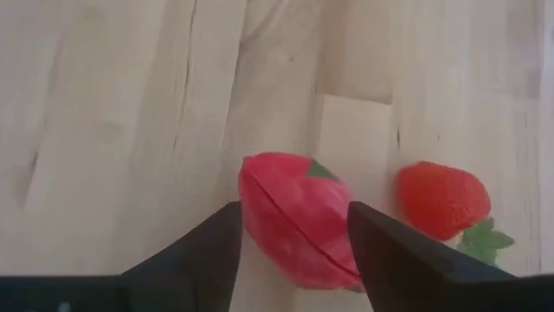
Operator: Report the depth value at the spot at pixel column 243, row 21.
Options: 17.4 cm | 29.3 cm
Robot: 17.4 cm
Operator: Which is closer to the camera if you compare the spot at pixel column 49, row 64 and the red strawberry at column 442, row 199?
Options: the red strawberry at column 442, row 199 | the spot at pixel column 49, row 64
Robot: the red strawberry at column 442, row 199
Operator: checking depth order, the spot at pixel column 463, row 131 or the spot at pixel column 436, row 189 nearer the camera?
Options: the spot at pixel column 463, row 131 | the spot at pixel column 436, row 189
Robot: the spot at pixel column 436, row 189
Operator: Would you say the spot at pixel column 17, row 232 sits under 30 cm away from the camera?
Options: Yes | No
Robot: Yes
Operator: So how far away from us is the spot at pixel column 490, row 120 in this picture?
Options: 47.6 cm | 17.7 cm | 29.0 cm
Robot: 17.7 cm
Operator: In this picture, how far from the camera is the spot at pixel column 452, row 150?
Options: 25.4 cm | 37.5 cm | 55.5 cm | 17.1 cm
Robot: 17.1 cm
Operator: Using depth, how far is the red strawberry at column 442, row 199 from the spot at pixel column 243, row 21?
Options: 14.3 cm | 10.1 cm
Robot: 14.3 cm
